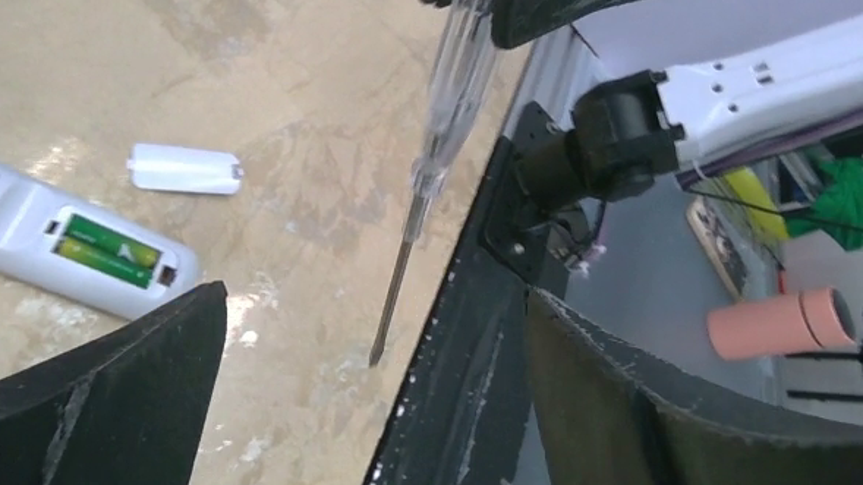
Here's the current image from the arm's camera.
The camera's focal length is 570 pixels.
### If this photo were rotated 180 degrees, which side would the small white battery cover seen at (164, 169) be on, right or left?
A. left B. right
B

### If a printed copy of the photo were rotated by 180 degrees twice, where would the small white battery cover seen at (164, 169) be, left or right?
A. right B. left
B

